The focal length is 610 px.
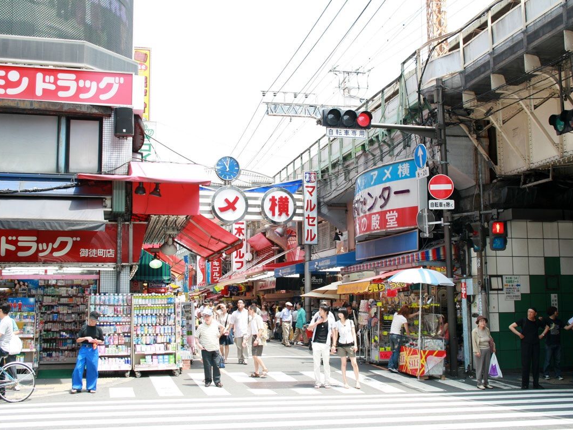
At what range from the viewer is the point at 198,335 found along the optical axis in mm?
13939

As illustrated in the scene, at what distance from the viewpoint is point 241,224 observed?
38.7 m

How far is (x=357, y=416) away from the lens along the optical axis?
34.3 ft

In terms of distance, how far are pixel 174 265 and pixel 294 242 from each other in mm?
6861

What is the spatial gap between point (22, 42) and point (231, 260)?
31.1m

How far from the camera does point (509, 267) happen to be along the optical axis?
17.0 m

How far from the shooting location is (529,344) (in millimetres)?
14223

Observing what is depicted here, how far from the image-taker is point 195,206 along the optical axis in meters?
17.1

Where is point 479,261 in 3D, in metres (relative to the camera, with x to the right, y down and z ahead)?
(5.27, 1.27, 16.66)

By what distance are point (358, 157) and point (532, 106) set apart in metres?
10.2

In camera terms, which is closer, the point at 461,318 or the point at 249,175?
the point at 461,318

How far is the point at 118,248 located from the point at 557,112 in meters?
12.0

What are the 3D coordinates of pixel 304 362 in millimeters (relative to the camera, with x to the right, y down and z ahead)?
(591, 4751, 19778)

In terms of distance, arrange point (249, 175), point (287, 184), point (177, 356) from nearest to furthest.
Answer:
point (177, 356), point (287, 184), point (249, 175)

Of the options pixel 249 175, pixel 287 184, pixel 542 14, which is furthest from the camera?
pixel 249 175

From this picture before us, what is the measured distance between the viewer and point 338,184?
2755 cm

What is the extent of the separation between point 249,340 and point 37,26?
11.4m

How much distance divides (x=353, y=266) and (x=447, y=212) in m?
8.53

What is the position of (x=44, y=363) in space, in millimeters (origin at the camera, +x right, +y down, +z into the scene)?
(-7025, 4317, 17815)

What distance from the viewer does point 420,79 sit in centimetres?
1787

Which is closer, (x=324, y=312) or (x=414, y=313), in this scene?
(x=324, y=312)

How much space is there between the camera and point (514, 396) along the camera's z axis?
13133 mm

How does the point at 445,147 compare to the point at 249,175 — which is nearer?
the point at 445,147
